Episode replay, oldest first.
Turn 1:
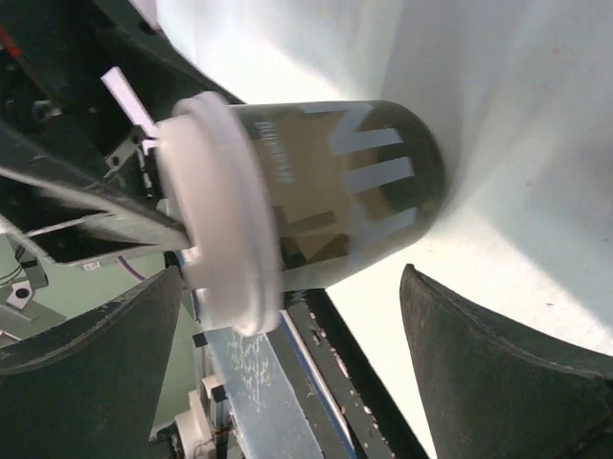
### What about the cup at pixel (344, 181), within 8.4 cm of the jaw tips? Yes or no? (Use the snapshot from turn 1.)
Yes.

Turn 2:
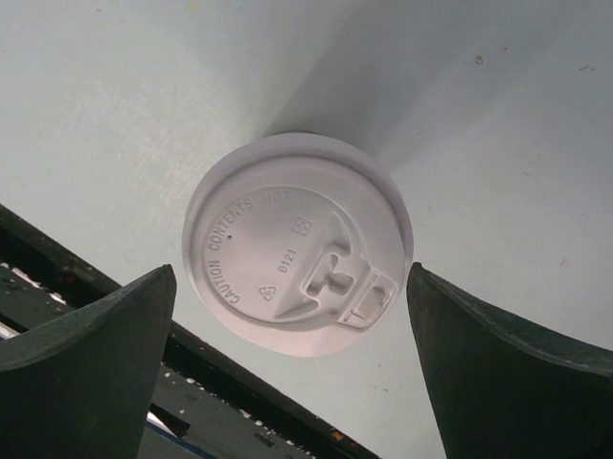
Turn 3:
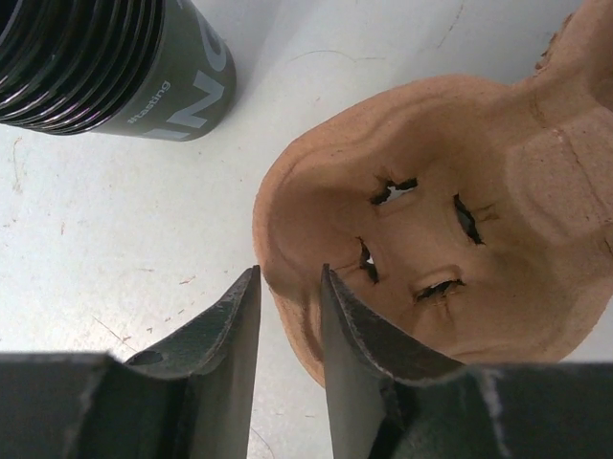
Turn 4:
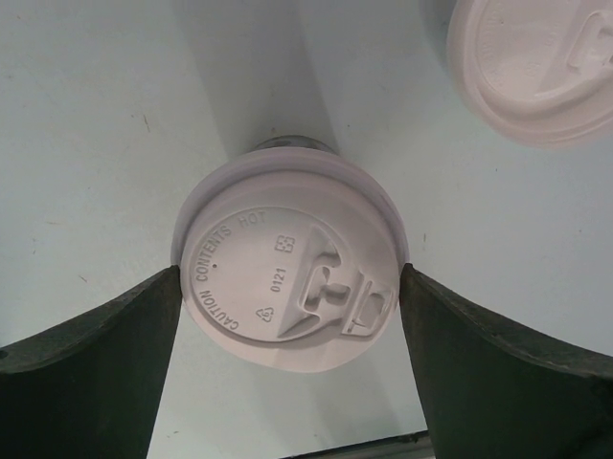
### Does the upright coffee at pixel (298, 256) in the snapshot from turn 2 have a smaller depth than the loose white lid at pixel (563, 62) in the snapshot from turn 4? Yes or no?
Yes.

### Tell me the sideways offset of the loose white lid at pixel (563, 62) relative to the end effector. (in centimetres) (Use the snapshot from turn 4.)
12.5 cm right.

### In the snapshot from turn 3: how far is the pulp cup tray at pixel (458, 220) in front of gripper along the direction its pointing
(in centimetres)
2.6 cm.

